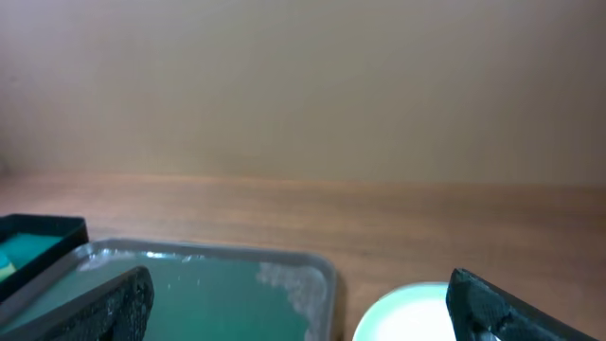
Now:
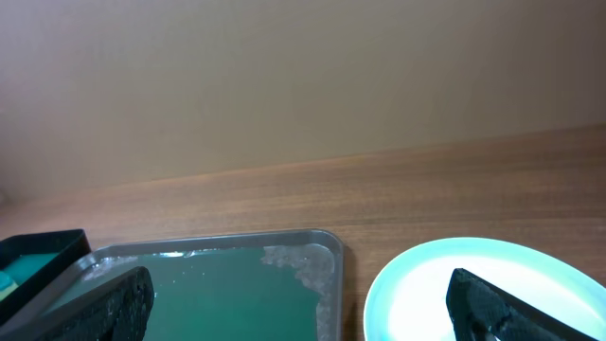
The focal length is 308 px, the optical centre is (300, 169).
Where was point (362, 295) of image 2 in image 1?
[349, 327]
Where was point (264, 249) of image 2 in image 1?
[260, 265]
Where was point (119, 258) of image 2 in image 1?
[117, 251]
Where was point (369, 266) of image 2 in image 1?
[359, 299]
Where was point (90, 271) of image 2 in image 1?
[86, 261]
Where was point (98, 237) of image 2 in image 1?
[96, 225]
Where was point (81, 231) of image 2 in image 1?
[83, 220]
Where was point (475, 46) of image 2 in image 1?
[486, 98]
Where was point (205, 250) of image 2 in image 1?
[203, 257]
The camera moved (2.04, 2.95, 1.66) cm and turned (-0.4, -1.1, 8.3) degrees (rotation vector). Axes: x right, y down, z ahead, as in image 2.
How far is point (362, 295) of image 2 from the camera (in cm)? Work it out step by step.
Same point in image 1: (349, 327)
Lens distortion: small
Corrected for the turn = (349, 327) rotated by (0.4, 1.1, -8.3) degrees = (377, 316)
Shift in y = 316 − 295 = 21 px
Pixels from centre = 316 − 169 = 147 px
Depth = (focal length × move down − pixels from centre × move ahead) / shift = (308 × 2.95 − 147 × 1.66) / 21 = (908.6 − 244.02) / 21 = 664.58 / 21 = 31.6 cm
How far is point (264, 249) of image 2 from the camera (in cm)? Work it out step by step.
Same point in image 1: (260, 265)
Lens distortion: small
Corrected for the turn = (260, 265) rotated by (0.4, 1.1, -8.3) degrees = (280, 267)
Shift in y = 267 − 249 = 18 px
Pixels from centre = 267 − 169 = 98 px
Depth = (focal length × move down − pixels from centre × move ahead) / shift = (308 × 2.95 − 98 × 1.66) / 18 = (908.6 − 162.68) / 18 = 745.92 / 18 = 41.4 cm
